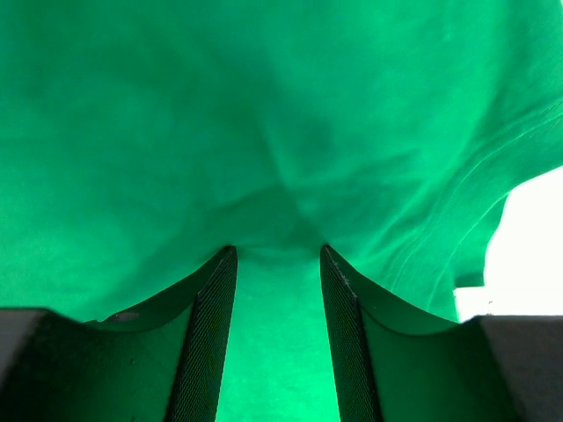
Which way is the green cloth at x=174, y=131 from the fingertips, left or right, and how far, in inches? Approximately 1.4 in to the left.
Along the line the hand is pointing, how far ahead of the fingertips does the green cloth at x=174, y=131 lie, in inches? Approximately 0.7 in.
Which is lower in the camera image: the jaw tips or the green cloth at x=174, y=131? In the camera image, the jaw tips appear lower than the green cloth at x=174, y=131.
